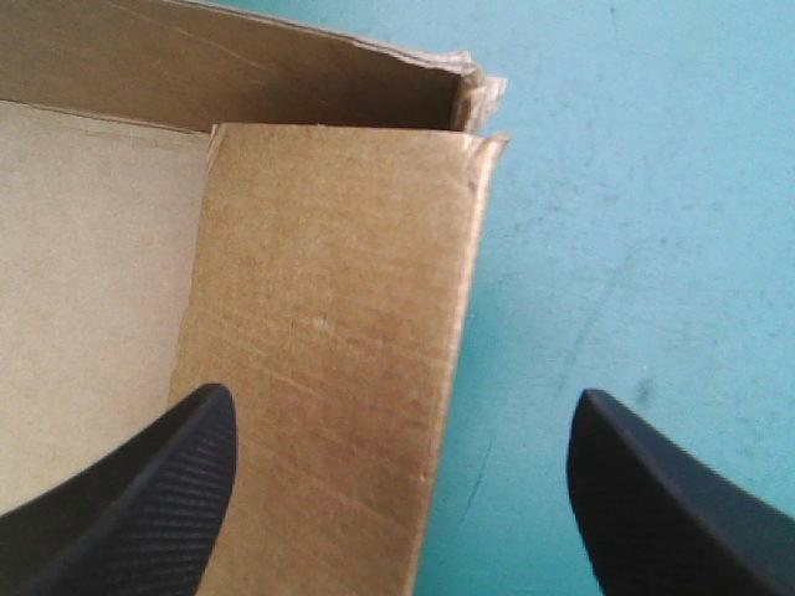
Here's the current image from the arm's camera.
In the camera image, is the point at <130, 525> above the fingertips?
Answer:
No.
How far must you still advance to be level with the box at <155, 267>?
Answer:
11.7 centimeters.
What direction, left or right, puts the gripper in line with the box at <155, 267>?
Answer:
Left.
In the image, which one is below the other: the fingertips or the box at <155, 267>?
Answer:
The fingertips.
